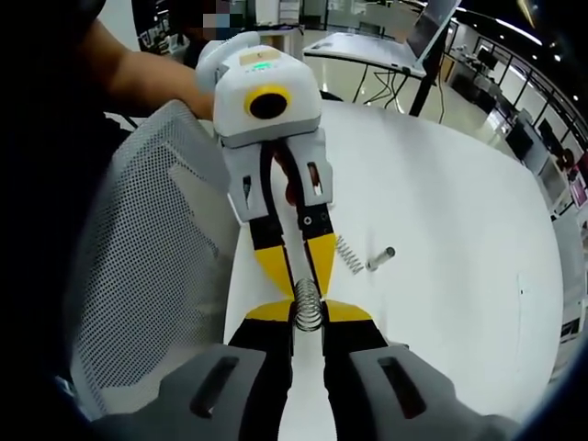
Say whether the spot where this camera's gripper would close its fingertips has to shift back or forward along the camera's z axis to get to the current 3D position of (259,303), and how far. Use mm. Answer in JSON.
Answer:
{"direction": "forward", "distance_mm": 87}

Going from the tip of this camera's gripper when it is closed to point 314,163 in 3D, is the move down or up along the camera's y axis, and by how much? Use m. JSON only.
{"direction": "up", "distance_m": 0.102}

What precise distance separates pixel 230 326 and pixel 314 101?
0.241 m

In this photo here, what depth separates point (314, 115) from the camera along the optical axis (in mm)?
113

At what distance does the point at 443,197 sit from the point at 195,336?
0.472m

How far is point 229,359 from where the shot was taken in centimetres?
5.0

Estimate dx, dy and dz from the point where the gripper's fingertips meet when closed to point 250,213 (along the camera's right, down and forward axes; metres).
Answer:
(-0.039, -0.065, 0.008)

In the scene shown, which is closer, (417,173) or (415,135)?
(417,173)

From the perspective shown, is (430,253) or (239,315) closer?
(239,315)

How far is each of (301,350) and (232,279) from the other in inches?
4.76

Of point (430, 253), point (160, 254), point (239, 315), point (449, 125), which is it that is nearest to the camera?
point (160, 254)

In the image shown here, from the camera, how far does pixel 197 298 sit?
0.769 feet

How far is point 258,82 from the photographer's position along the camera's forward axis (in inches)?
3.12

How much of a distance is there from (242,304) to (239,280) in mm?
31

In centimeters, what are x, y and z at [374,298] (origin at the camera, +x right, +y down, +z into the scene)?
(9.1, 9.9, 21.3)

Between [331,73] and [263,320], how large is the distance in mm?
2903

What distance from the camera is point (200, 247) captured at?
0.835ft

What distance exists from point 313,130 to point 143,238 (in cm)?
19.6

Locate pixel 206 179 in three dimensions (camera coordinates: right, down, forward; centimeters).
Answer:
(-13.4, -5.4, 25.1)

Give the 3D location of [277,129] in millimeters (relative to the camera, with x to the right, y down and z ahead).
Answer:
(-15, -59, 120)

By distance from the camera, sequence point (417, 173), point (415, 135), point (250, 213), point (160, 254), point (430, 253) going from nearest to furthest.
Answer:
point (250, 213)
point (160, 254)
point (430, 253)
point (417, 173)
point (415, 135)

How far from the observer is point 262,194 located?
0.442 ft

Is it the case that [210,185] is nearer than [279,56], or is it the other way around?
[279,56]

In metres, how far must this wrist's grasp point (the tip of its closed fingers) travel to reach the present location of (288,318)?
0.037

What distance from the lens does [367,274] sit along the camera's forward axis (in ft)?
0.750

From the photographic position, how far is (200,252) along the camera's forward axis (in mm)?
253

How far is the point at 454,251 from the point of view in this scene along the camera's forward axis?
0.788 ft
